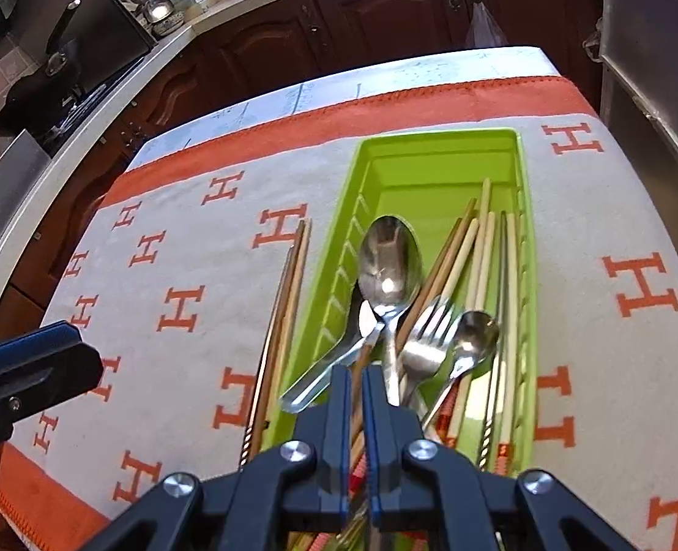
[request] Let me know whether the tray at (527, 249) is farther from the camera than 10 cm.
[reply] Yep.
[request] Judging by depth only, is the surface at (617, 349) nearer to the viewer than the surface at (603, 50)?
[reply] Yep.
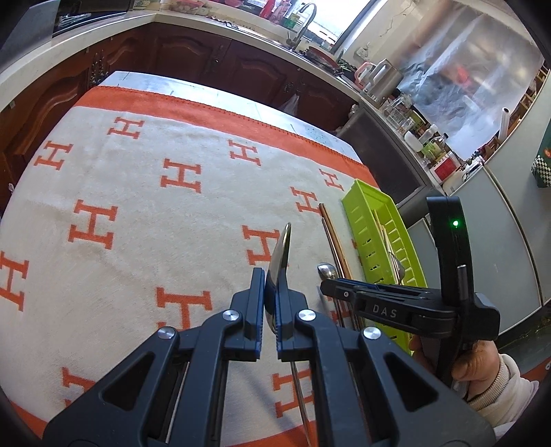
[request] Let me know whether the cluttered counter at (408, 133) is farther from the camera than 40 cm.
[reply] Yep.
[request] Judging by depth only, is the surface at (253, 64) nearer to the viewer than the surface at (299, 194)?
[reply] Nope.
